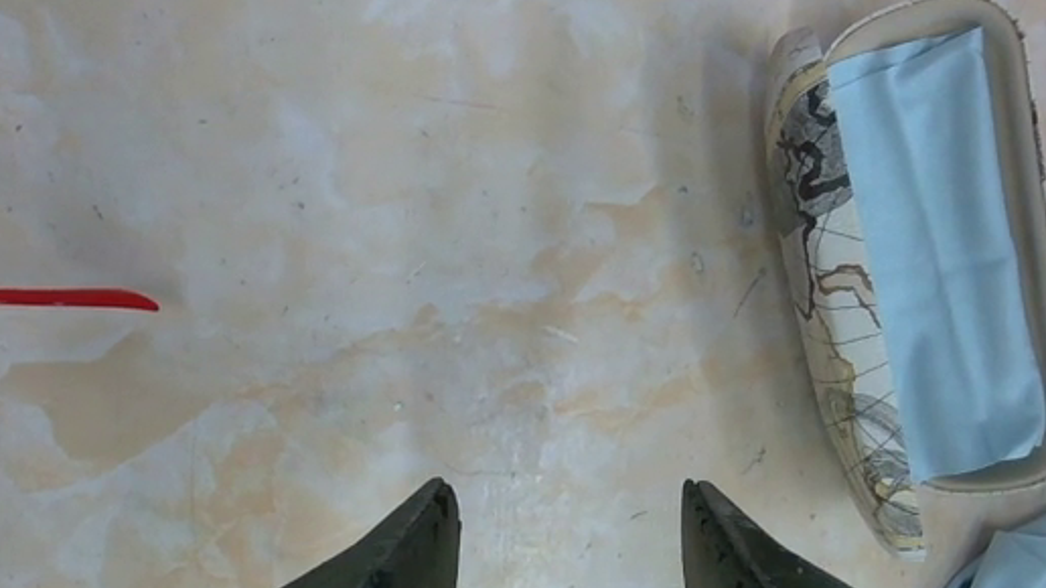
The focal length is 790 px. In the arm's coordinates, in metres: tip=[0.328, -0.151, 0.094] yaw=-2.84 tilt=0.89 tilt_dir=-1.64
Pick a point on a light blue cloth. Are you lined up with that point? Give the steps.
Light blue cloth: pixel (913, 104)
Where the gripper would land if lowered straight down: (457, 454)
Error right in the image ≈ 0.139 m
Error up in the image ≈ 0.106 m
Image right, in the arm's axes = (cos(yaw), sin(yaw)) = (cos(-2.84), sin(-2.84)) = (-0.955, -0.297)
Image up, in the arm's axes = (-sin(yaw), cos(yaw)) = (0.297, -0.955)
Move = error right × image right + error up × image up = 0.139 × (-0.955, -0.297) + 0.106 × (0.297, -0.955) = (-0.101, -0.143) m
New position = tip + move = (0.328, -0.151) + (-0.101, -0.143) = (0.227, -0.294) m
Length of the move = √((-0.101)² + (-0.143)²) = 0.175 m
Lined up (within 0.02 m)? 0.175 ≥ 0.02, so no
